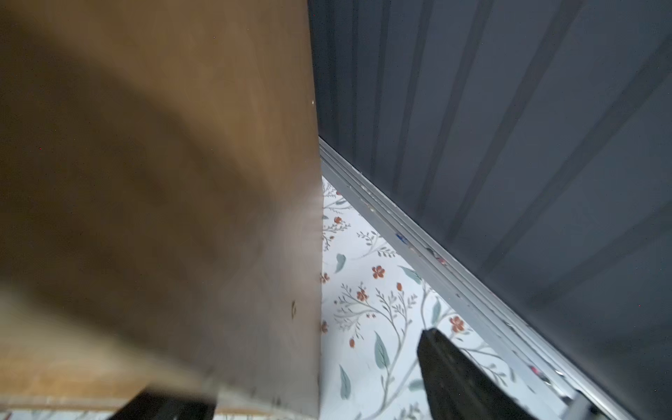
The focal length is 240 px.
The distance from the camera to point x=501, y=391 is 2.4 inches.
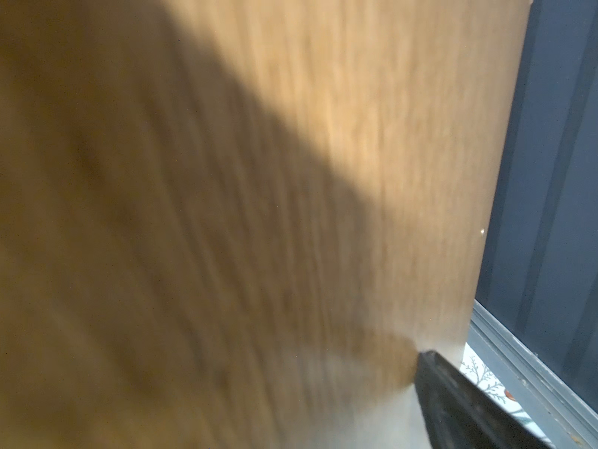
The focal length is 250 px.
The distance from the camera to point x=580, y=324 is 9.8 inches.
